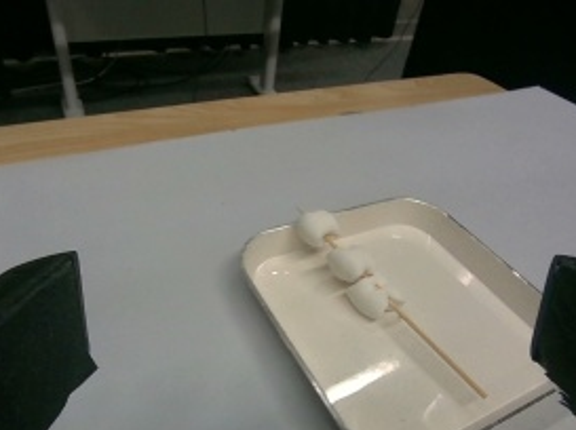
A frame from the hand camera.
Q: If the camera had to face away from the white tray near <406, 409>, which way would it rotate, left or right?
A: left
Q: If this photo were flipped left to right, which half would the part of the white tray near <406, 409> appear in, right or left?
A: left
